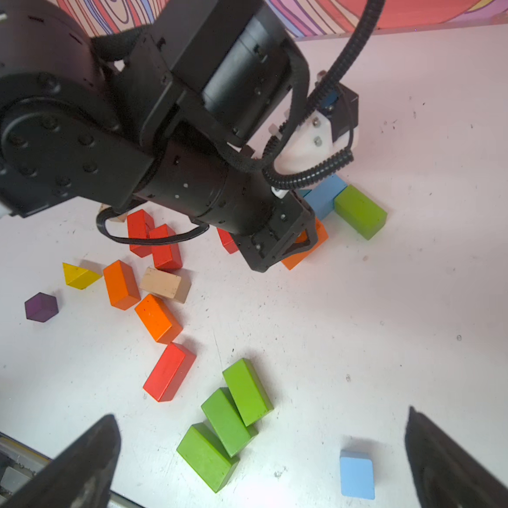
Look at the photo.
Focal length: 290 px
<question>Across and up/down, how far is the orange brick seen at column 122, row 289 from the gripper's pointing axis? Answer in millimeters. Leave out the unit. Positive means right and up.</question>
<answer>(-203, -127)</answer>
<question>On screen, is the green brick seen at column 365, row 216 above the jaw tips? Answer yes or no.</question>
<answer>yes</answer>
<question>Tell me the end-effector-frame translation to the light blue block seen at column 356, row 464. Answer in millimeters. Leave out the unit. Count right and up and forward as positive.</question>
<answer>(85, -200, 110)</answer>
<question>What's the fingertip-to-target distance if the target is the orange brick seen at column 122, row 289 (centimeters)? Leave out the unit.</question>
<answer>37.4</answer>
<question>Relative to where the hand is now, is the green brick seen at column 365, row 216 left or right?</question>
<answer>right</answer>
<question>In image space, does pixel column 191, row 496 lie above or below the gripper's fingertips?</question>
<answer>below</answer>
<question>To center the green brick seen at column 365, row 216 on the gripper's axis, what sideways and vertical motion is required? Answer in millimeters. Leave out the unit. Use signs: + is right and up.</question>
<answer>(121, -29)</answer>
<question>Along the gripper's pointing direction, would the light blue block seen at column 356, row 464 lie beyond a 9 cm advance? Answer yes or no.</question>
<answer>yes</answer>
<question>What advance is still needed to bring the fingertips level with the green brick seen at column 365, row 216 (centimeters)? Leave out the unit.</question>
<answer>29.3</answer>
